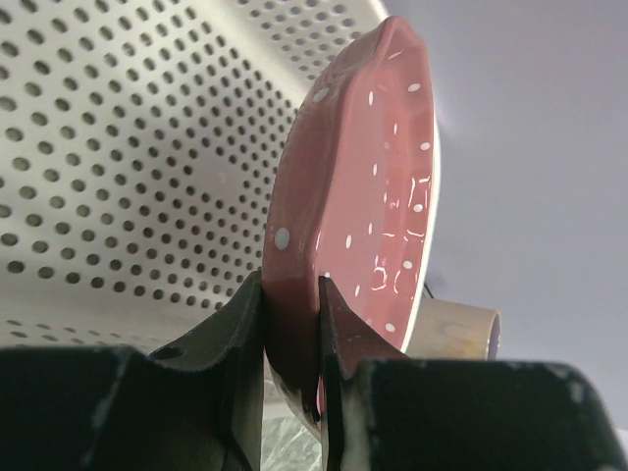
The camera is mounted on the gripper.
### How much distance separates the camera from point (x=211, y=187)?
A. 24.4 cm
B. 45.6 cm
A. 24.4 cm

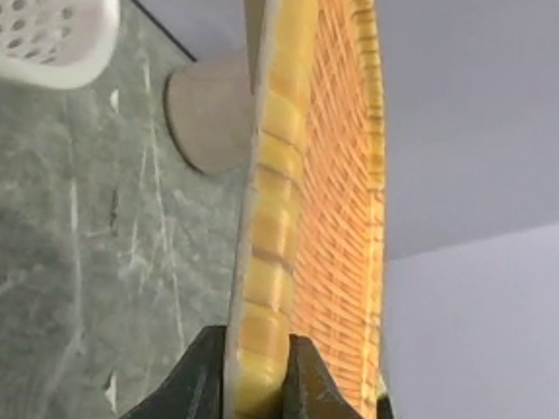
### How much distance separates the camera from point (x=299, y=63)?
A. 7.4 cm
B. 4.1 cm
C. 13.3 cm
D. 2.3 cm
C. 13.3 cm

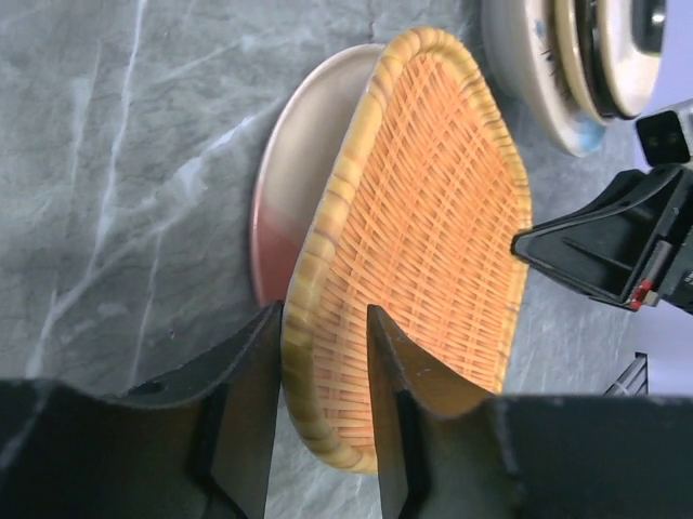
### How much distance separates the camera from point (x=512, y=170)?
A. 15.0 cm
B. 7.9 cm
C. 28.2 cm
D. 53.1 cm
C. 28.2 cm

